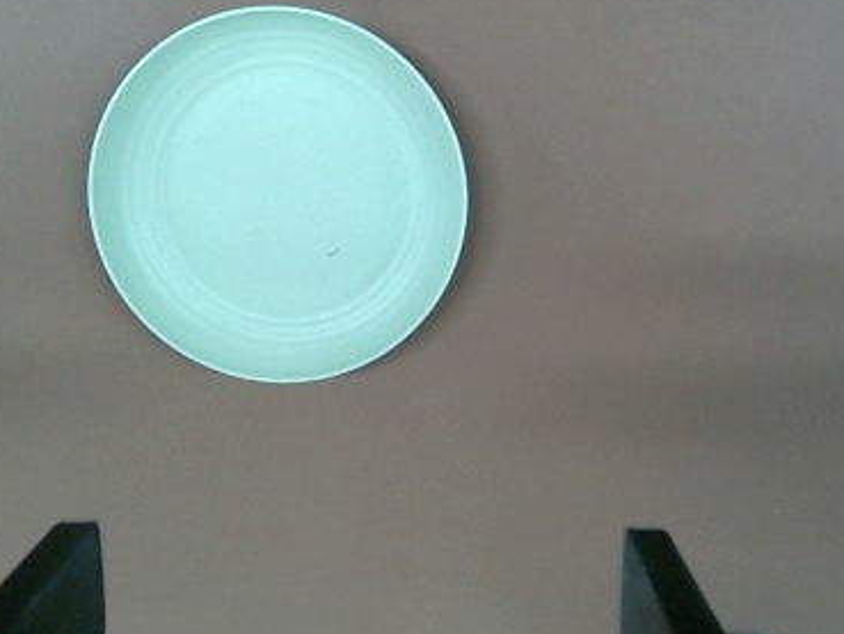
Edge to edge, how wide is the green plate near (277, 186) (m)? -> 0.226 m
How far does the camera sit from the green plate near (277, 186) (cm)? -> 54.2 cm
